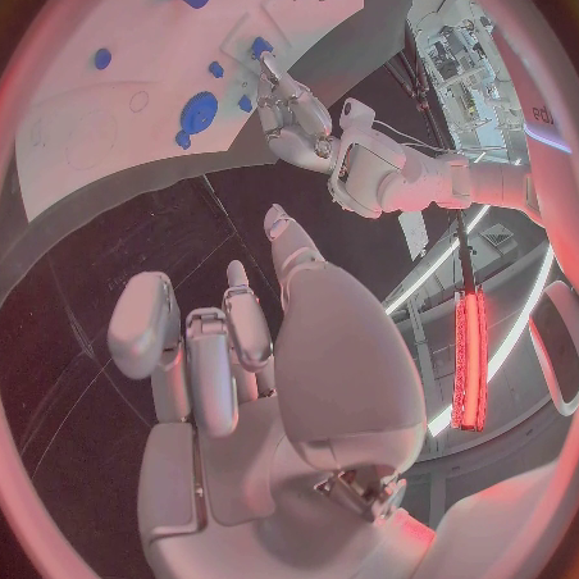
From where the picture was taken, point (x=176, y=217) is about 0.749 meters away.
The segment joining point (x=176, y=217) and point (x=422, y=328) has a length of 3.051 meters.
From the lens, point (x=436, y=229) is about 1.056 meters away.
Of point (x=422, y=328) and point (x=263, y=241), nearest the camera position is point (x=263, y=241).
In this image, the depth of point (x=205, y=208) is roughly 0.896 meters.
In the depth comparison of point (x=375, y=256) and point (x=156, y=138), the closer one is point (x=156, y=138).
